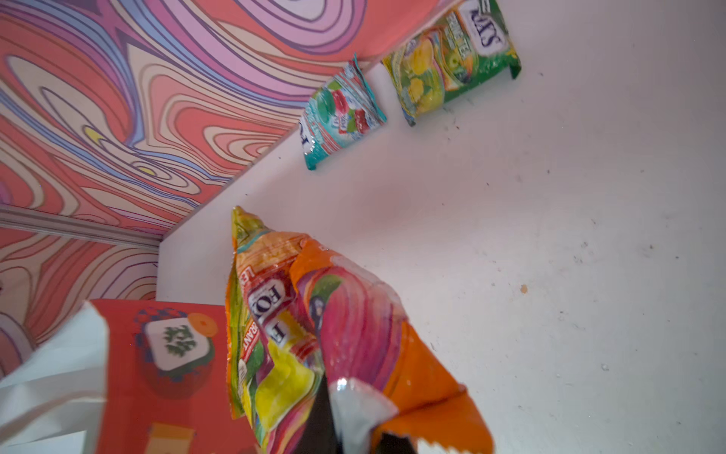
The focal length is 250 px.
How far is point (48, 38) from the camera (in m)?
0.349
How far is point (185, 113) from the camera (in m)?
0.477
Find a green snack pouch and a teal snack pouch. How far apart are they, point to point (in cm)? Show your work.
Green snack pouch: pixel (459, 52), depth ≈ 30.6 cm
Teal snack pouch: pixel (341, 115), depth ≈ 40.4 cm
Offset in the image plane ≈ 14.9 cm
Depth offset = 40.4 - 30.6 = 9.8 cm
Distance = sqrt(offset in the image plane^2 + depth offset^2) = sqrt(14.9^2 + 9.8^2) = 17.8 cm
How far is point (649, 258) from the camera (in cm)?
21.2
